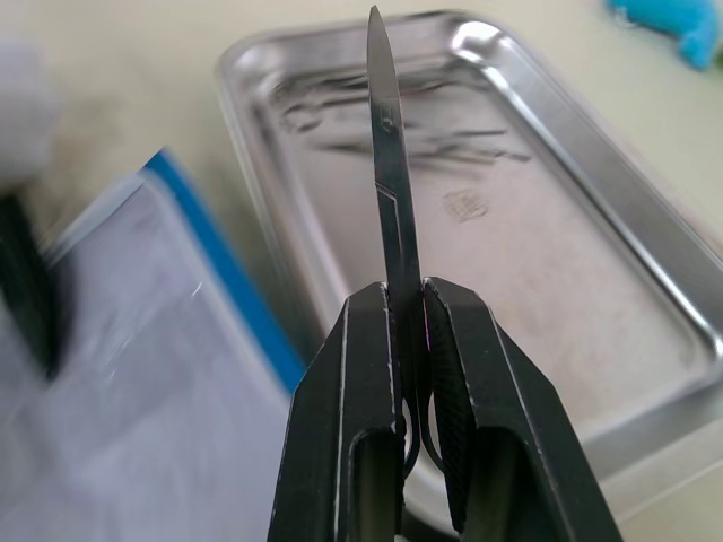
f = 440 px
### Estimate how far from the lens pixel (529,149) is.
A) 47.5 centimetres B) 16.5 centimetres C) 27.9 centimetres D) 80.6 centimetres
C

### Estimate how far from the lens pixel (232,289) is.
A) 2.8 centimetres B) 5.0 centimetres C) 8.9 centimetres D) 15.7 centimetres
D

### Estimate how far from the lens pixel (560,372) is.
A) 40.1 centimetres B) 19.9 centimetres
B

